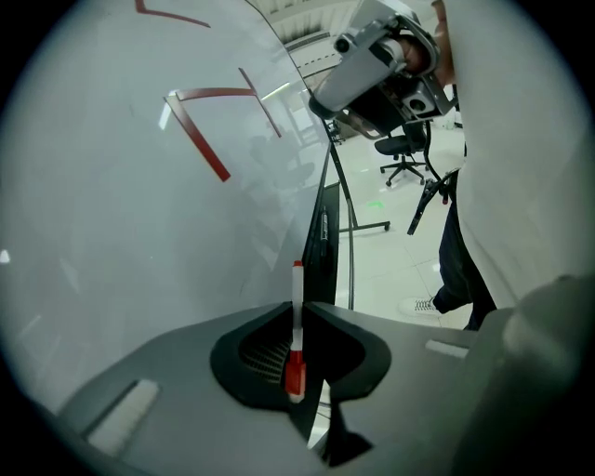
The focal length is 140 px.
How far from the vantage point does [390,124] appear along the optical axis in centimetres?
11.0

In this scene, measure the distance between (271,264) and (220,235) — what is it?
0.06m

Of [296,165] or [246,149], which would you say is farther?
[296,165]

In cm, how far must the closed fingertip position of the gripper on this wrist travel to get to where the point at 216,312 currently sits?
7.0

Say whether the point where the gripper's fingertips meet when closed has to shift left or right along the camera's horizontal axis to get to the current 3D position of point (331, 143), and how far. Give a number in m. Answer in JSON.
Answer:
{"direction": "right", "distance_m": 0.178}

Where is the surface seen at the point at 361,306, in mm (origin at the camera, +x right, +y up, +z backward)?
(398, -453, -794)

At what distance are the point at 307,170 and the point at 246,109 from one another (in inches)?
6.49

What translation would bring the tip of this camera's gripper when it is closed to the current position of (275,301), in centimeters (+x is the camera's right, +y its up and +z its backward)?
(-3.0, -1.1, -1.7)

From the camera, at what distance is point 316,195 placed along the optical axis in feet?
0.96

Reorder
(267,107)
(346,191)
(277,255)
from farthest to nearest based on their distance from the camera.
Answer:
(346,191) → (267,107) → (277,255)

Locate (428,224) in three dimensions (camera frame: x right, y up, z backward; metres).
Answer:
(1.129, 0.095, -0.964)

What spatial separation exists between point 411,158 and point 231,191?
8.065ft

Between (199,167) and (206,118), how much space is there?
49 mm

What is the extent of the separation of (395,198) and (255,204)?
1.66m

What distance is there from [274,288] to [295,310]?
0.113ft

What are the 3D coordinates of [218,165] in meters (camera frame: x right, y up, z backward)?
(-0.061, 0.053, -0.093)

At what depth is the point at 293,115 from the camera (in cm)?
25.7

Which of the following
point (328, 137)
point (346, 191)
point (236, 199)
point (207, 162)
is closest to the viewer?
point (207, 162)

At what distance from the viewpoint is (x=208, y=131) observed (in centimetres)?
8.4

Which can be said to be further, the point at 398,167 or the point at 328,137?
the point at 398,167

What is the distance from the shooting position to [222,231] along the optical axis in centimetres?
9.1

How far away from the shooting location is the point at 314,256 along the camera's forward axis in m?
0.20

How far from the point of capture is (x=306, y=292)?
6.46 inches

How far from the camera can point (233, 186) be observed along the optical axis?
0.342ft

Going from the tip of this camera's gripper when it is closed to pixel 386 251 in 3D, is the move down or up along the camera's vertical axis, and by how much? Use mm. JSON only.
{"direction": "down", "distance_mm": 71}

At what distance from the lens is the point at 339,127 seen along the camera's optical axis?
2.97 meters

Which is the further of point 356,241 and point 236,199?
point 356,241
